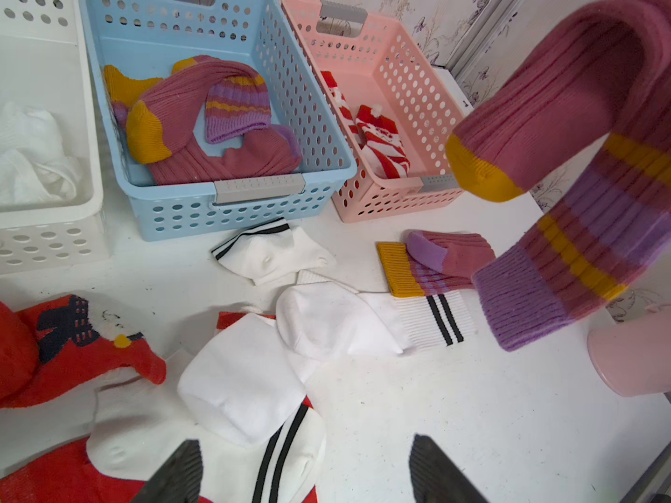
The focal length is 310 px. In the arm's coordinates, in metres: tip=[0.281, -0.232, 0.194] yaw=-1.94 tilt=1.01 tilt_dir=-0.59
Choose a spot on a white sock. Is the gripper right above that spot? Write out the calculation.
White sock: at (241, 389)
Spot straight below the gripper: (234, 458)
Error right in the picture: about -0.002 m
Error up in the picture: about 0.043 m
Picture right, in the arm's axes = (cos(yaw), sin(yaw)) = (cos(-1.94), sin(-1.94)) = (-0.361, -0.933)
Picture up, in the arm's axes = (-sin(yaw), cos(yaw)) = (0.933, -0.361)
Move = error right * picture right + error up * picture up = -0.002 * (-0.361, -0.933) + 0.043 * (0.933, -0.361) = (0.041, -0.014) m
Goal = tip + move = (0.281, -0.232) + (0.041, -0.014) = (0.322, -0.246) m
Distance to move = sqrt(0.041^2 + (-0.014)^2) = 0.043 m
Lined up (within 0.02 m)? 0.043 >= 0.02, so no
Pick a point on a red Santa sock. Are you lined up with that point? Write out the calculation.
Red Santa sock: at (393, 166)
Spot straight below the gripper: (234, 458)
Error right in the picture: about 0.159 m
Error up in the picture: about 0.298 m
Picture right, in the arm's axes = (cos(yaw), sin(yaw)) = (cos(-1.94), sin(-1.94)) = (-0.361, -0.933)
Picture up, in the arm's axes = (-sin(yaw), cos(yaw)) = (0.933, -0.361)
Move = error right * picture right + error up * picture up = 0.159 * (-0.361, -0.933) + 0.298 * (0.933, -0.361) = (0.221, -0.256) m
Goal = tip + move = (0.281, -0.232) + (0.221, -0.256) = (0.502, -0.488) m
Distance to move = sqrt(0.221^2 + (-0.256)^2) = 0.338 m
Lined up (within 0.02 m)? 0.338 >= 0.02, so no
